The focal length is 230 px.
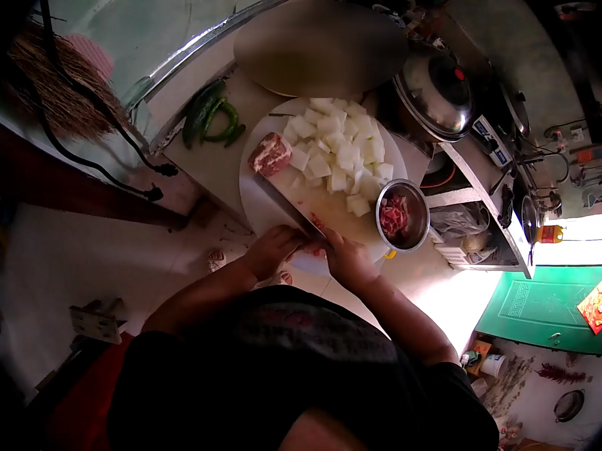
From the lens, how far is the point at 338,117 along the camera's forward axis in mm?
453

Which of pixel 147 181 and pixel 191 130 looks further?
pixel 147 181

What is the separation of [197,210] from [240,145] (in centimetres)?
75.9

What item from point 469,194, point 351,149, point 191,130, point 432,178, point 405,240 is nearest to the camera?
point 191,130

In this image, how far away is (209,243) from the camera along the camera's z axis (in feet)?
3.724

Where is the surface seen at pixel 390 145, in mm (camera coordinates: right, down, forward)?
(226, -203, 533)

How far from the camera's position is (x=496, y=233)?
115.5 cm

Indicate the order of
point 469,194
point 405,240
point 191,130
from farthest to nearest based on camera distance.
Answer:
1. point 469,194
2. point 405,240
3. point 191,130

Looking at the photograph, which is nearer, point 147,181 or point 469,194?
point 147,181

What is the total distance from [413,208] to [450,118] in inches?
12.39

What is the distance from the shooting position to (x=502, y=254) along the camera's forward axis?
1.150 metres

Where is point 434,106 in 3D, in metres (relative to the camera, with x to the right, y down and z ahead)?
(0.369, -0.335, 0.506)

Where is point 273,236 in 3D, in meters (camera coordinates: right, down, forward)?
(-0.046, 0.019, 0.389)

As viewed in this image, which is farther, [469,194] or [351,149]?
[469,194]

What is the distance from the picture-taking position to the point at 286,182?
45.3cm

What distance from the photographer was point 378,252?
0.522 metres

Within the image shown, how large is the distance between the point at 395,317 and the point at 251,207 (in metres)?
0.319

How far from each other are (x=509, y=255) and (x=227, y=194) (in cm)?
175.3

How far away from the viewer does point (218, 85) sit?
1.333ft

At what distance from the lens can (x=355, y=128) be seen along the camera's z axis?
0.472 meters

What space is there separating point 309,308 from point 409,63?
0.637 meters

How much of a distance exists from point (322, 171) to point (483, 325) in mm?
2354

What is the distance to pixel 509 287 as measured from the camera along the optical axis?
5.086ft
